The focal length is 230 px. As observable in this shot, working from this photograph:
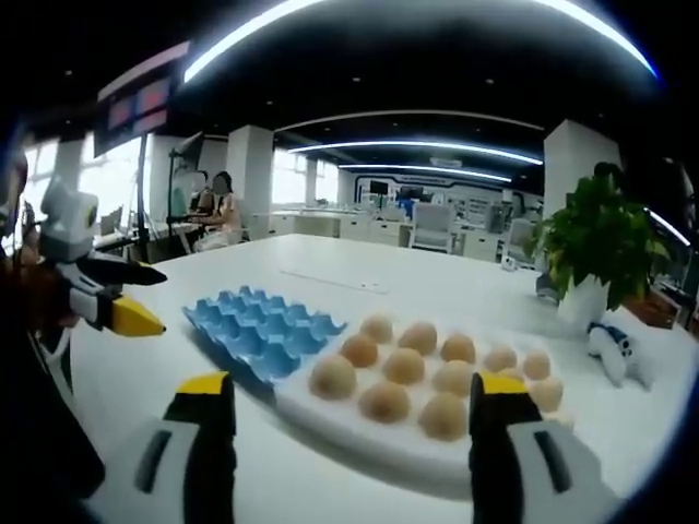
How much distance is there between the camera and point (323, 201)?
543.8 cm

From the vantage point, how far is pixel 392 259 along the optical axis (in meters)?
0.794

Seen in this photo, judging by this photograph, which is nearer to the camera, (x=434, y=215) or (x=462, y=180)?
(x=434, y=215)

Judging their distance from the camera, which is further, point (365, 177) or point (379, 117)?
point (365, 177)

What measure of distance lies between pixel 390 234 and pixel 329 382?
2.508 metres

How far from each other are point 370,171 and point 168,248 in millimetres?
5143

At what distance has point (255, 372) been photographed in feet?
0.624

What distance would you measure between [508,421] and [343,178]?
6.235 metres

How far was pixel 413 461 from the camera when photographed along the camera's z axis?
11.4 centimetres

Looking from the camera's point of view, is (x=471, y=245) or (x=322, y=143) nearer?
(x=471, y=245)

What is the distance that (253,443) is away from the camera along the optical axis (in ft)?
0.442

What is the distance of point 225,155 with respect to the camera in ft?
13.015

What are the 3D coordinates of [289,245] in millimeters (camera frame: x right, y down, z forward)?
(-265, -106, 943)

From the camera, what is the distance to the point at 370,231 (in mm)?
2677

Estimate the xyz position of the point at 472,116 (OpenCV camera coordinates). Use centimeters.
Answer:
(187.1, -240.7, 261.9)

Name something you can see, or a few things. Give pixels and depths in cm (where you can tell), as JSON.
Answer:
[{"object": "potted plant", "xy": [595, 246]}, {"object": "eggs", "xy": [421, 366], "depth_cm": 19.1}, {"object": "blue egg tray", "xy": [258, 329], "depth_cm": 25.2}, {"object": "white tray", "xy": [350, 431], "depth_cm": 13.8}]

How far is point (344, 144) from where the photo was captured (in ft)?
15.391

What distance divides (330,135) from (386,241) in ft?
11.127
